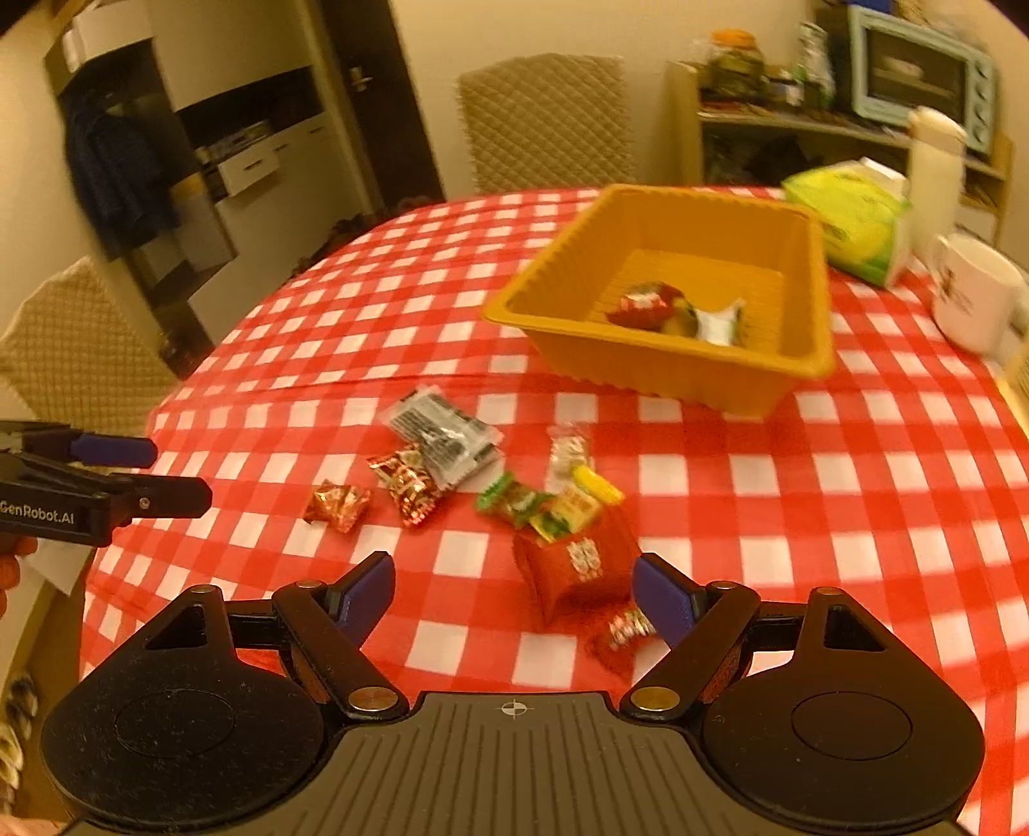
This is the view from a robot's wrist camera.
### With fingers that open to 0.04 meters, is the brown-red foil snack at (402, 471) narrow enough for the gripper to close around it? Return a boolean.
True

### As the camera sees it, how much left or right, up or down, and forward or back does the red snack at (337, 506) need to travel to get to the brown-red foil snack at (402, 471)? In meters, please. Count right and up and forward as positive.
+0.042, +0.022, +0.003

